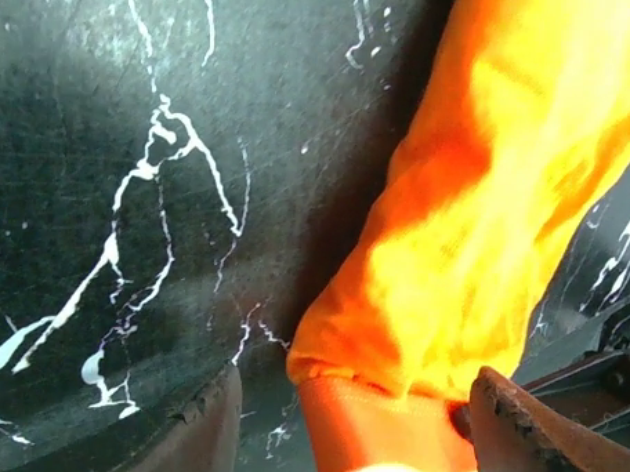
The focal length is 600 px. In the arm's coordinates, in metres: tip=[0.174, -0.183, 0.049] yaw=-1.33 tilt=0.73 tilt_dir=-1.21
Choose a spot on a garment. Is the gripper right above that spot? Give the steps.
Garment: at (578, 43)
Spot straight below the gripper: (265, 293)
Error right in the picture ≈ 0.081 m
Error up in the picture ≈ 0.058 m
Picture right, in the arm's axes = (cos(yaw), sin(yaw)) = (cos(-1.33), sin(-1.33)) = (0.238, -0.971)
Picture up, in the arm's axes = (-sin(yaw), cos(yaw)) = (0.971, 0.238)
Move = error right * picture right + error up * picture up = 0.081 * (0.238, -0.971) + 0.058 * (0.971, 0.238) = (0.076, -0.065) m
Target = tip + move = (0.174, -0.183) + (0.076, -0.065) = (0.250, -0.248) m
Distance to move = sqrt(0.076^2 + (-0.065)^2) = 0.100 m
Lined up (within 0.02 m)? 0.100 >= 0.02, so no
